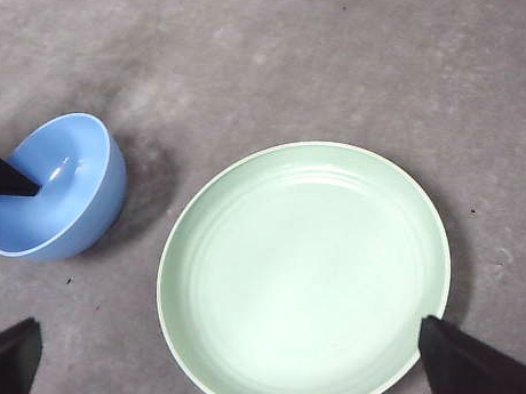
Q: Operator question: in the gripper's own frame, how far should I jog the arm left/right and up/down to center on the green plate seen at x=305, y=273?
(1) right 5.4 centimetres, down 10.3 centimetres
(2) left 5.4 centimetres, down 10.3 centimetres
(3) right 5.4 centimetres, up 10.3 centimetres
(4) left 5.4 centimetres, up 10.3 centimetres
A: 1
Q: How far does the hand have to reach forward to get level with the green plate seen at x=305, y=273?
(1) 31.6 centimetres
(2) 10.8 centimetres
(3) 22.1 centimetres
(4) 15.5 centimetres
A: 3
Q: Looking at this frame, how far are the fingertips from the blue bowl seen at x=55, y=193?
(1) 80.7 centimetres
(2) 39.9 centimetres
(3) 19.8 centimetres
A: 2
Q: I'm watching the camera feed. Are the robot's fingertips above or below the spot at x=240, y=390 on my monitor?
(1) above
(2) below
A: 1
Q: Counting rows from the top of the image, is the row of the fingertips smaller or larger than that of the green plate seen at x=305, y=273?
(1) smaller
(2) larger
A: 2
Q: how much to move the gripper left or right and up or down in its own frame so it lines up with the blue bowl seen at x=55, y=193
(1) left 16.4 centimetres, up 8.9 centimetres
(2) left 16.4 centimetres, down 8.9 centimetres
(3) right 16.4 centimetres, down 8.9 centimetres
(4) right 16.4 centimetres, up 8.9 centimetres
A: 2
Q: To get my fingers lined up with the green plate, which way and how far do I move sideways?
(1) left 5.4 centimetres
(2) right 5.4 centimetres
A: 2
